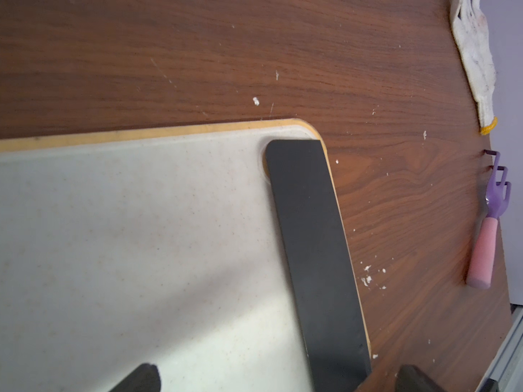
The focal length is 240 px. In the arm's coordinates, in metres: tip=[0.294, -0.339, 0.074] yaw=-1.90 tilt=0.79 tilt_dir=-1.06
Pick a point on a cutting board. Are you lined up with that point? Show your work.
Cutting board: pixel (108, 253)
Where the gripper would land if lowered vertically: (227, 328)
Offset right in the picture ≈ -0.058 m
Offset up in the picture ≈ 0.040 m
Picture right, in the arm's axes = (cos(yaw), sin(yaw)) = (cos(-1.90), sin(-1.90)) = (-0.323, -0.946)
Picture up, in the arm's axes = (-sin(yaw), cos(yaw)) = (0.946, -0.323)
Move = offset right · picture right + offset up · picture up = -0.058 · (-0.323, -0.946) + 0.040 · (0.946, -0.323) = (0.057, 0.042) m
New position = tip + move = (0.294, -0.339) + (0.057, 0.042) = (0.351, -0.297) m
Distance to move = √(0.057² + 0.042²) = 0.071 m
Lined up (within 0.02 m)? 0.071 ≥ 0.02, so no
